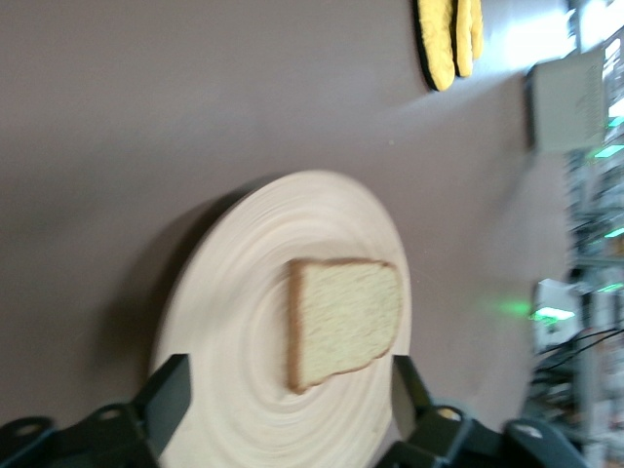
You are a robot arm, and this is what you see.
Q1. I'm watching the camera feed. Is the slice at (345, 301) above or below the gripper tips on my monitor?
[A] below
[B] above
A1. [B] above

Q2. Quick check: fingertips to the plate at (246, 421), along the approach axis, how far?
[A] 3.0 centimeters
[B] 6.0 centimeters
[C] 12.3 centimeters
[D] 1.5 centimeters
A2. [C] 12.3 centimeters

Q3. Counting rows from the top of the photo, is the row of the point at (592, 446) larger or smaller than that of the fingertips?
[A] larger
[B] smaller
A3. [A] larger

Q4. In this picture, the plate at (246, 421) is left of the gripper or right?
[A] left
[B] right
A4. [A] left

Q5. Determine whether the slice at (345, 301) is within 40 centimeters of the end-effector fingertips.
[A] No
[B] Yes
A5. [B] Yes

